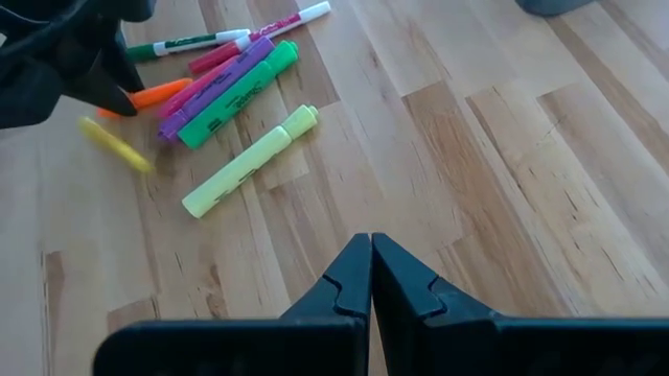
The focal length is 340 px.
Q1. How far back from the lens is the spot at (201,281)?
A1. 24.4 cm

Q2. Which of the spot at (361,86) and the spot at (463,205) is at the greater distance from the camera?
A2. the spot at (361,86)

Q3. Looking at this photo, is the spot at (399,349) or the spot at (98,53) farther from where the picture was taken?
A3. the spot at (98,53)

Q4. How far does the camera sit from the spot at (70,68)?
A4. 22.0 cm

